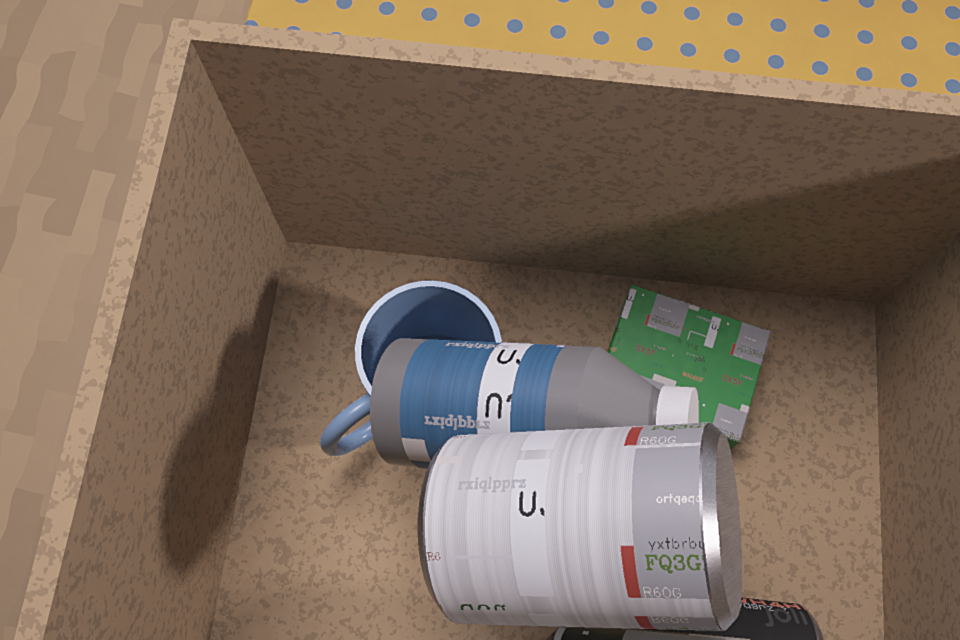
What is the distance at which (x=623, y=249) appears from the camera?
22.04 inches

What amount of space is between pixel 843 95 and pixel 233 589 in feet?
1.352

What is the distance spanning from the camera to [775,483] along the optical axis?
55.9 cm

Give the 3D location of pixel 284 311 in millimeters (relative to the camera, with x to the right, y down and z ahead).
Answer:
(-124, -5, 591)

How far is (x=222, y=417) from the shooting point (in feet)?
1.664

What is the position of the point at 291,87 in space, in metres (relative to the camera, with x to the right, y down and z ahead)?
(-0.087, -0.107, 0.429)

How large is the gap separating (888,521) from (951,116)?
10.00 inches

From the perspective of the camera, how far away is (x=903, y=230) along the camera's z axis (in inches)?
19.54

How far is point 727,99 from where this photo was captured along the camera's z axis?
399mm

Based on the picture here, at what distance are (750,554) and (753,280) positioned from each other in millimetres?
166

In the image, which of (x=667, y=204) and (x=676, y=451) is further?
(x=667, y=204)

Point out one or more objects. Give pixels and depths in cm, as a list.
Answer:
- box (692, 354): 55.4 cm
- can (584, 528): 32.2 cm

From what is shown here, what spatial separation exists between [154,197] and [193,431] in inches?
5.22

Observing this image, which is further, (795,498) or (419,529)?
(795,498)

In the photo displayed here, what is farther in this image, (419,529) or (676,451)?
(419,529)

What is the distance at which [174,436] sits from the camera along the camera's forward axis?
1.424ft

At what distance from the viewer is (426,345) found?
433 millimetres

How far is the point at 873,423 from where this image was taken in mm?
571
